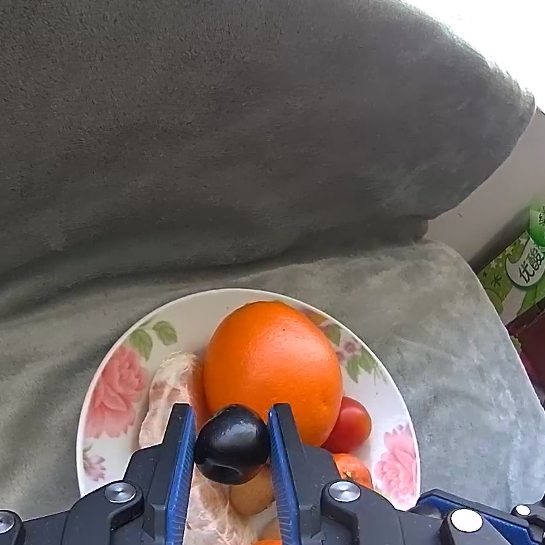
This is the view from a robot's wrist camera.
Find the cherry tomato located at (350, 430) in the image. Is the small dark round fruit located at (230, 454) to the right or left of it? left
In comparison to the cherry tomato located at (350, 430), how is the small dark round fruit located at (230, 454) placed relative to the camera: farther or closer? closer
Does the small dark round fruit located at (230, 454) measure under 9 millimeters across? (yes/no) no
